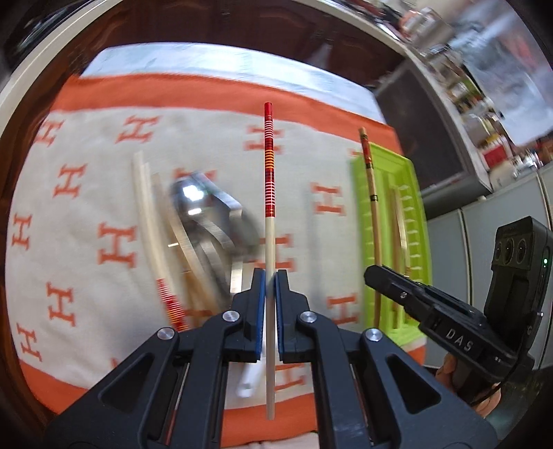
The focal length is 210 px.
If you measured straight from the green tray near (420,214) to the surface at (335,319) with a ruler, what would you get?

21.2 centimetres.

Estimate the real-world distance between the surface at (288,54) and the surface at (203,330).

91.4 centimetres.

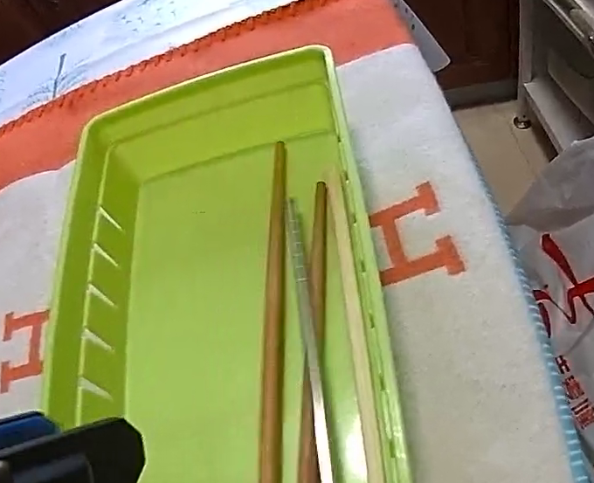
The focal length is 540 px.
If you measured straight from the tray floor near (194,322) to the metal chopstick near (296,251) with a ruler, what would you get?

4.9 centimetres.

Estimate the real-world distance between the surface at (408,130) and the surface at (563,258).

53.1 centimetres.

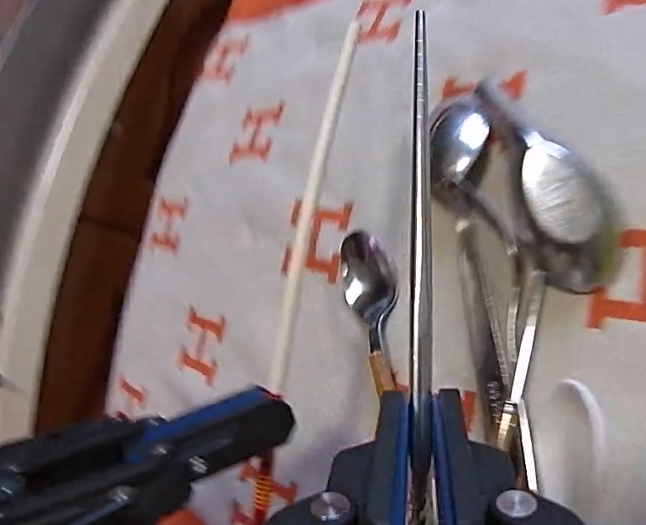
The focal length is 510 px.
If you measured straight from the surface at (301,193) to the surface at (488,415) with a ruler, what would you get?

16.5 centimetres.

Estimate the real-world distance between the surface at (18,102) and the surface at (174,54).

16.3 centimetres.

